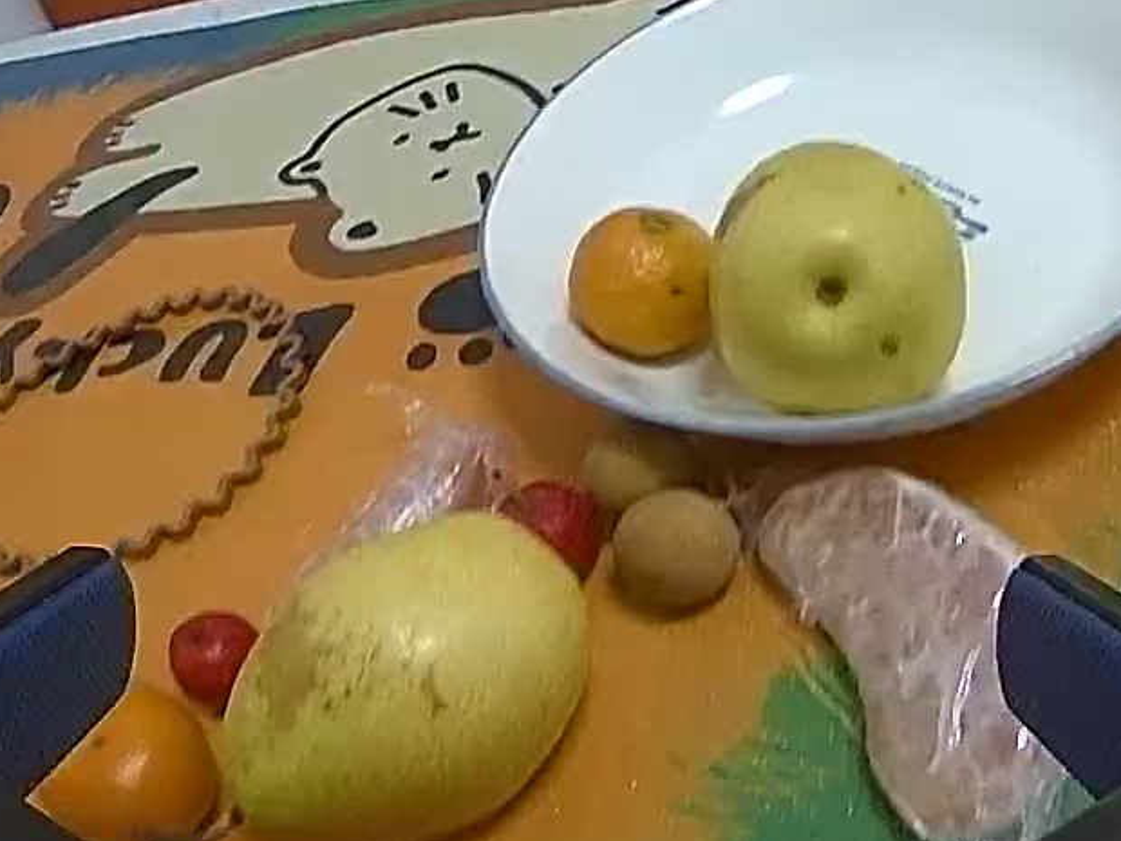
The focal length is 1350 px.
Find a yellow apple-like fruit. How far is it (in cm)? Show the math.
Position in the image: (838, 263)
Endpoints: (838, 145), (838, 411)
Size in pixels = 411 - 145 = 266 px
True size ≈ 5.9 cm
Distance from the camera = focal length · true size / size in pixels = 1350 · 5.9 / 266 = 29.9 cm
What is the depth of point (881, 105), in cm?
40.4
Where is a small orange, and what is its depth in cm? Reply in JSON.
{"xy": [646, 263], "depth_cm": 33.7}
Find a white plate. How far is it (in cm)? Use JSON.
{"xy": [1078, 116], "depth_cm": 36.5}
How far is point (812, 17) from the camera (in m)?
0.422
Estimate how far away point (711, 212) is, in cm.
39.5
